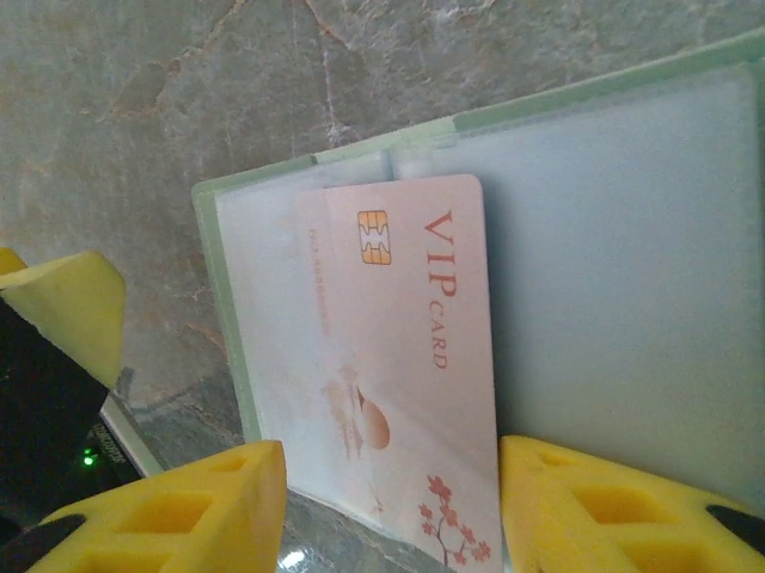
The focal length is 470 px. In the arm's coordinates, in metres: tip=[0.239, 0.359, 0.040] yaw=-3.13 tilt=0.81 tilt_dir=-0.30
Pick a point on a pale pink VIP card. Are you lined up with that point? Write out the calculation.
Pale pink VIP card: at (395, 251)
Going straight down, the gripper lands at: (429, 434)
Offset right in the picture ≈ -0.009 m
Offset up in the picture ≈ 0.040 m
Picture right, in the arm's axes = (cos(yaw), sin(yaw)) = (cos(-3.13), sin(-3.13)) = (-1.000, -0.012)
Picture up, in the arm's axes = (-sin(yaw), cos(yaw)) = (0.012, -1.000)
Move = offset right * picture right + offset up * picture up = -0.009 * (-1.000, -0.012) + 0.040 * (0.012, -1.000) = (0.009, -0.040) m
Target = tip + move = (0.239, 0.359) + (0.009, -0.040) = (0.248, 0.319) m
Distance to move = sqrt(0.009^2 + (-0.040)^2) = 0.041 m
Lined up (within 0.02 m)? 0.041 >= 0.02, so no
